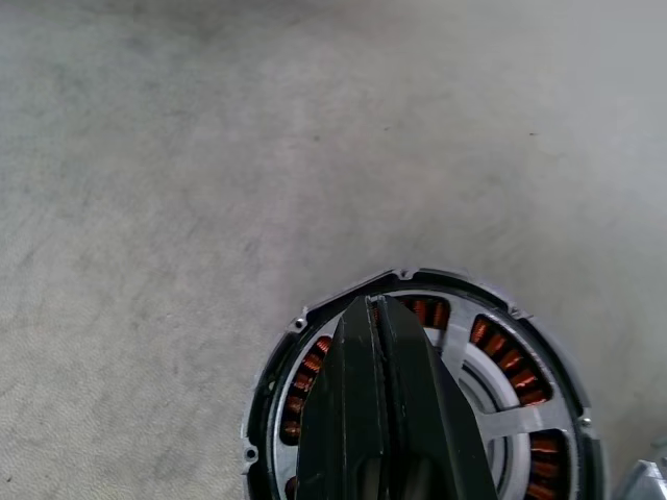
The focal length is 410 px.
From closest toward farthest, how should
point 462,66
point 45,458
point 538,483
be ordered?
point 538,483 → point 45,458 → point 462,66

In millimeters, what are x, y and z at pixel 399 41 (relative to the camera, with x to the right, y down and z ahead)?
(33, -96, 193)

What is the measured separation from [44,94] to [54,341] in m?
0.102

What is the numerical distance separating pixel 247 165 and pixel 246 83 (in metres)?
0.040

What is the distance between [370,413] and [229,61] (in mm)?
166

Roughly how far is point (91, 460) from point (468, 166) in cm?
16.8

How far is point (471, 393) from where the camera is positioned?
0.344ft

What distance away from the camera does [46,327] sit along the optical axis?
0.438 ft

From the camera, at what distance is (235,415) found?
129mm

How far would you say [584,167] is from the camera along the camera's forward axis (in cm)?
17.7

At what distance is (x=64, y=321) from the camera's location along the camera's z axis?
135mm

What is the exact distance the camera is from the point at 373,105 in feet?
0.586

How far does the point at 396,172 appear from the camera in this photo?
6.58 inches

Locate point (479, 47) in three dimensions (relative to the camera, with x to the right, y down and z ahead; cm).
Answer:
(7.2, -9.5, 19.6)

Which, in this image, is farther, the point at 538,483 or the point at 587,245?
the point at 587,245

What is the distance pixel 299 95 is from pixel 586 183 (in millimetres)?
127

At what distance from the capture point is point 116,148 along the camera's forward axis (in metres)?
0.160

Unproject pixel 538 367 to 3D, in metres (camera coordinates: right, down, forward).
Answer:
(0.052, 0.030, 0.102)

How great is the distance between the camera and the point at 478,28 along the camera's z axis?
0.651ft

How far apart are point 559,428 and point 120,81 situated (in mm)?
195

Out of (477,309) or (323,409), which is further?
(477,309)

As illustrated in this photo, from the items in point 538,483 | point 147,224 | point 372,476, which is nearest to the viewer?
point 372,476

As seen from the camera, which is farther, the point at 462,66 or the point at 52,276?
the point at 462,66
